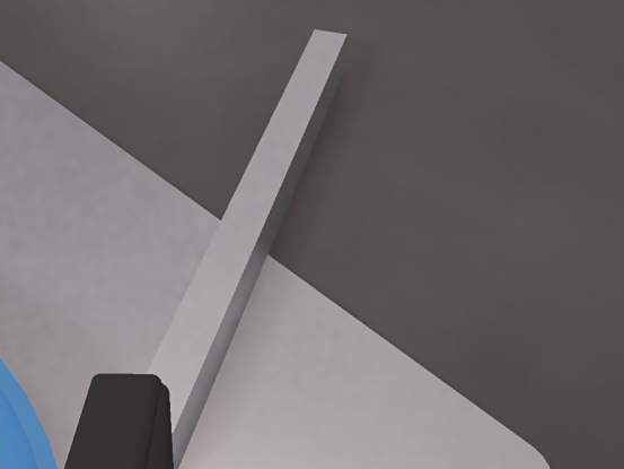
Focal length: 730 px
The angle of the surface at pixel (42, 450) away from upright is 90°.
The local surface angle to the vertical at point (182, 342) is 90°.
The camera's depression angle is 48°.
